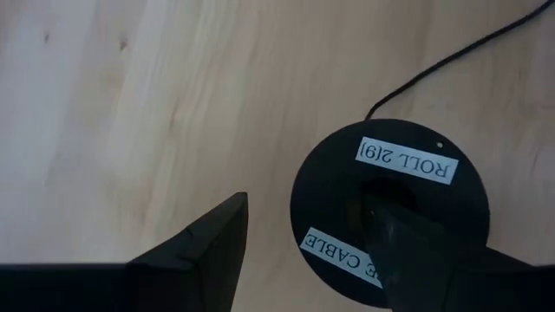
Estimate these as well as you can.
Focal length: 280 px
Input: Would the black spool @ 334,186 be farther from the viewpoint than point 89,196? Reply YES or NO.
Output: NO.
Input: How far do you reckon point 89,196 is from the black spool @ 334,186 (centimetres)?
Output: 15.6cm.
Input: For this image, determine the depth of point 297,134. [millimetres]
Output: 142mm.
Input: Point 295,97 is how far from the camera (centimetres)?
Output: 14.5cm.
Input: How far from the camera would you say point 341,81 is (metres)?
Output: 0.139m.
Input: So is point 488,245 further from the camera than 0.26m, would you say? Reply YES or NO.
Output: NO.
